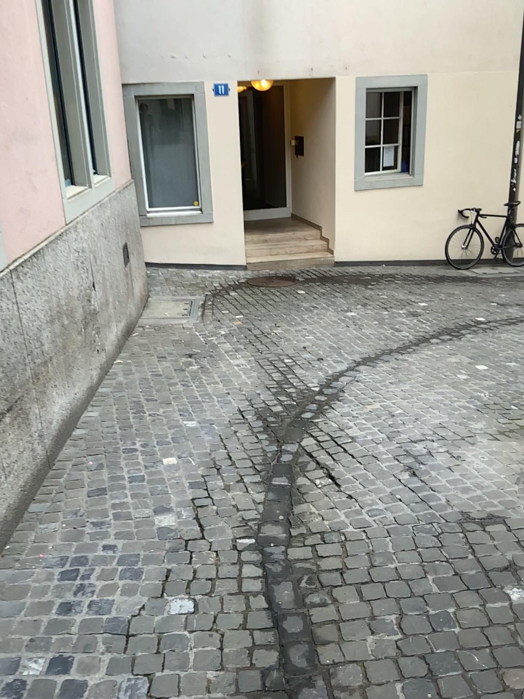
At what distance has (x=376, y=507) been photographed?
3.26 meters

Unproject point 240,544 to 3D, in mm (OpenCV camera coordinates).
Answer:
(-94, 875, 3001)

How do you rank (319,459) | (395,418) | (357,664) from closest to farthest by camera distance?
(357,664) → (319,459) → (395,418)

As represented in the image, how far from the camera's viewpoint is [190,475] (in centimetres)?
370

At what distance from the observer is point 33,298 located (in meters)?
3.58

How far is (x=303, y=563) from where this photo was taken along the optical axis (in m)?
2.83

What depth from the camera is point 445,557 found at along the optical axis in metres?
2.79

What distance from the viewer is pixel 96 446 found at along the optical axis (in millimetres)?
4034

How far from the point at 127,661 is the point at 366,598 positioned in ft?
3.00

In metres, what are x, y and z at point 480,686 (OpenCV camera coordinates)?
(0.68, 1.05, 2.09)

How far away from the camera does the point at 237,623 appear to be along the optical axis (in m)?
2.46

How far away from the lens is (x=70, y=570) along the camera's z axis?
9.13 feet

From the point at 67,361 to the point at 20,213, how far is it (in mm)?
1027

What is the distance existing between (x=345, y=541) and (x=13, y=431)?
1.60m

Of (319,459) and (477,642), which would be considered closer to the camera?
(477,642)

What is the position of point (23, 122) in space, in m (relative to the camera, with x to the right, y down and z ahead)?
(-1.33, -1.27, 3.73)

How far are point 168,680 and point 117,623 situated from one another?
37 centimetres

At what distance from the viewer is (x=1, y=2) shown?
3506 millimetres

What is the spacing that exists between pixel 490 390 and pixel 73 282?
305 cm

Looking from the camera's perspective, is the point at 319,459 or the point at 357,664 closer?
the point at 357,664

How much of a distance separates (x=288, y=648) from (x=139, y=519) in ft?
3.74

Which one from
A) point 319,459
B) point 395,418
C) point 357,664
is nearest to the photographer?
point 357,664

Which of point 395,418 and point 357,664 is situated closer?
point 357,664
